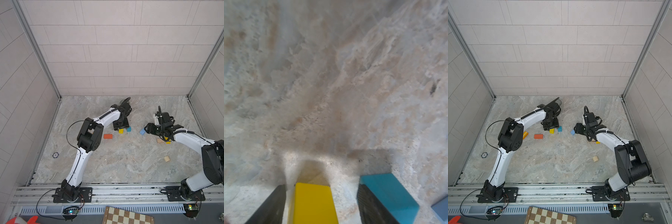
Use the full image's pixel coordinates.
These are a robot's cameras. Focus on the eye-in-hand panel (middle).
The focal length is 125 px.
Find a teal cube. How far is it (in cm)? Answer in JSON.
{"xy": [389, 194], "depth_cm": 9.1}
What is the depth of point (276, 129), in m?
0.08
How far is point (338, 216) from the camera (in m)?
0.12
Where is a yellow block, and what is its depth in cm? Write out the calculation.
Position in the image: (313, 203)
Endpoints: (294, 203), (333, 203)
Size in the image = 333 − 294 = 39 px
Real size ≈ 2.9 cm
Distance = focal length × real size ÷ size in the image = 125 × 2.9 ÷ 39 = 9.3 cm
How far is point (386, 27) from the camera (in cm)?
7.1
